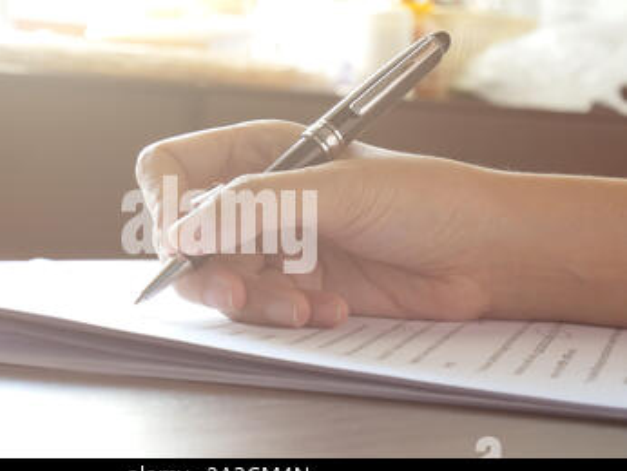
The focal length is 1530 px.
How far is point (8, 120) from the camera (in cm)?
73.3
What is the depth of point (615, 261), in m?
0.516
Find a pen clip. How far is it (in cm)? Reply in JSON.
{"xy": [392, 76], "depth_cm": 49.9}
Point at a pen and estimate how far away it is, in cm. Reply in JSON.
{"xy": [337, 129], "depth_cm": 49.5}
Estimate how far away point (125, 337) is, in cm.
41.5
